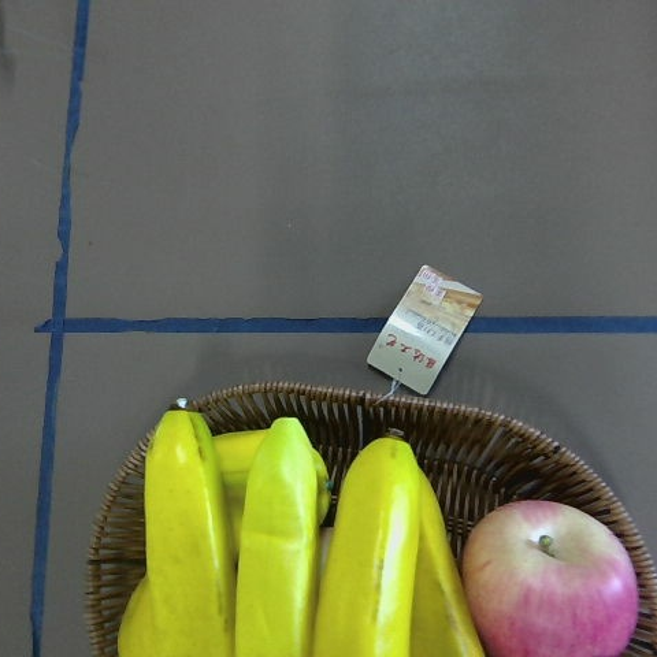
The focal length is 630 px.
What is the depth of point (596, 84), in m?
0.395
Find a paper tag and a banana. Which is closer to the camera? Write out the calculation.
Paper tag: pixel (434, 311), depth ≈ 38.9 cm
Banana: pixel (367, 582), depth ≈ 27.3 cm
Comparison: 27.3 < 38.9
Closer: banana
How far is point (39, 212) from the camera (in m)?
0.448
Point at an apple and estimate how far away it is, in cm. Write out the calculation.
Position in the image: (550, 578)
Endpoints: (463, 578), (635, 578)
Span in pixels = 635 − 463 = 172 px
Real span ≈ 7.9 cm
Distance = focal length × real span ÷ span in pixels = 630 × 7.9 ÷ 172 = 28.9 cm
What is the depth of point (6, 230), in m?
0.451
